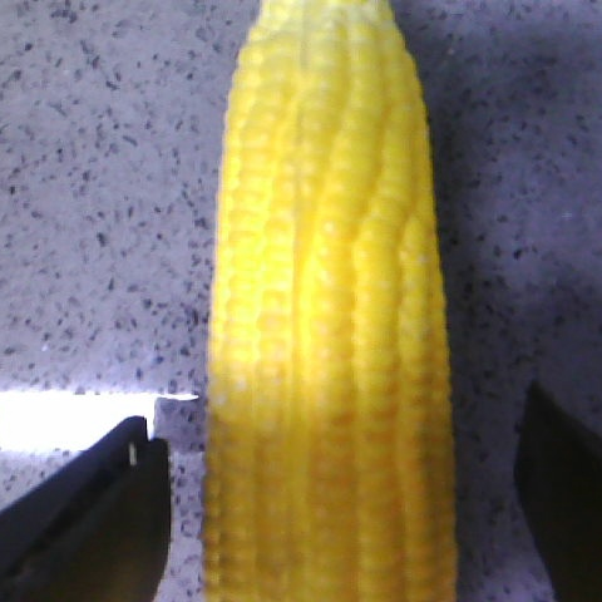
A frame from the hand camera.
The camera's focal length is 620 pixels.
the corn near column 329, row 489 z-depth (centimetres): 10.5
